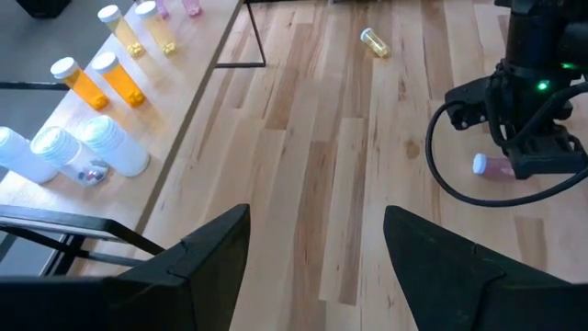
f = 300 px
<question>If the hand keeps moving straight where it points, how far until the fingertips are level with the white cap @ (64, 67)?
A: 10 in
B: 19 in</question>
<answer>A: 10 in</answer>
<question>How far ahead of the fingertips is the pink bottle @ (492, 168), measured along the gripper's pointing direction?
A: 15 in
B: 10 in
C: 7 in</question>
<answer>B: 10 in</answer>
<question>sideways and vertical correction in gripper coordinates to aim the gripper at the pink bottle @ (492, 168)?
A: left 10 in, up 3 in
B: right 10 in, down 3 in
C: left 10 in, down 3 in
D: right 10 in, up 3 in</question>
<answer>B: right 10 in, down 3 in</answer>
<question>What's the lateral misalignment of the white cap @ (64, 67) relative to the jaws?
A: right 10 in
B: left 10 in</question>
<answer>B: left 10 in</answer>
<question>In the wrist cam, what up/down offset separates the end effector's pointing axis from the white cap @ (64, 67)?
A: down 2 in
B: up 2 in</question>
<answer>B: up 2 in</answer>
